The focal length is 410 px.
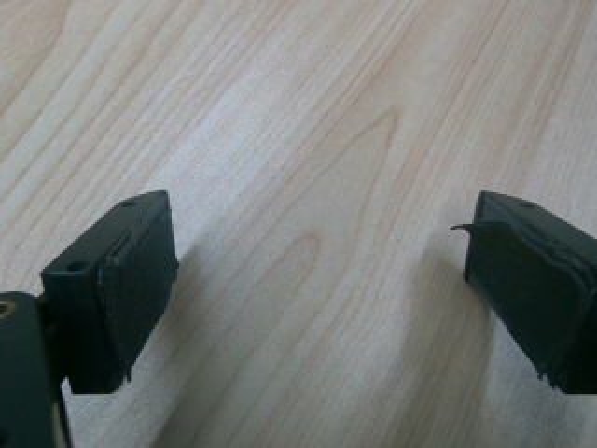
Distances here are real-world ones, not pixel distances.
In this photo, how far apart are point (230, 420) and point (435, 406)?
0.150 feet

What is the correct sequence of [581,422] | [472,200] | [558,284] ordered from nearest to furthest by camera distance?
1. [558,284]
2. [581,422]
3. [472,200]

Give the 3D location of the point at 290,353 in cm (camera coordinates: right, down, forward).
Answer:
(-0.2, 3.0, 9.5)

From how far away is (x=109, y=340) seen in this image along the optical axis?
6.1 centimetres

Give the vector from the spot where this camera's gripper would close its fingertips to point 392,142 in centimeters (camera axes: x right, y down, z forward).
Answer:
(2.0, -2.6, 1.0)

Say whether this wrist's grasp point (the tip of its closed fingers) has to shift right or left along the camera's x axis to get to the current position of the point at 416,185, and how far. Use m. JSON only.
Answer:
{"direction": "right", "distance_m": 0.026}

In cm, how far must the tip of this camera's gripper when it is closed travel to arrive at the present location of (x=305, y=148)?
2.6

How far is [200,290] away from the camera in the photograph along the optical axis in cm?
10.1

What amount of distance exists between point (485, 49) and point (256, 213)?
0.324ft

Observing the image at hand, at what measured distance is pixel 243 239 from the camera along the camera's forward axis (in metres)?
0.11

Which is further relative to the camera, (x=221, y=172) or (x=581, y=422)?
(x=221, y=172)

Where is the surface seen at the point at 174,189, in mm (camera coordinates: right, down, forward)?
(-35, -10, 113)

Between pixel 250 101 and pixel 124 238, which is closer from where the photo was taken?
pixel 124 238

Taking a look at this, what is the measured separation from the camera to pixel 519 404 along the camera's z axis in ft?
0.30

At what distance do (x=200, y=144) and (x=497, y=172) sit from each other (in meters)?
0.09

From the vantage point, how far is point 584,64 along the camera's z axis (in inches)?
5.39

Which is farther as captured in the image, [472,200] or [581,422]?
[472,200]

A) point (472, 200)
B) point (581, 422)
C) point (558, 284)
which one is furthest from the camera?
point (472, 200)

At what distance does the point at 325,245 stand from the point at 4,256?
0.275 feet

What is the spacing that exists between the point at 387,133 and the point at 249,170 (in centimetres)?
4.3

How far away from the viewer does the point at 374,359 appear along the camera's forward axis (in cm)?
9.5

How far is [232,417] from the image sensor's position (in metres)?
0.09

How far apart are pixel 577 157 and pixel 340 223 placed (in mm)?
75

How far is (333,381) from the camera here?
0.09 m

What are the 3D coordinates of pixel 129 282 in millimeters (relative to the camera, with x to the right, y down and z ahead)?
(-29, 10, 68)

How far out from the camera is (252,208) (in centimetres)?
11.1

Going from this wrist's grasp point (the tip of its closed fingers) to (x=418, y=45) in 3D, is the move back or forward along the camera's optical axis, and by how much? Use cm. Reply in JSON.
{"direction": "forward", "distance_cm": 2.7}
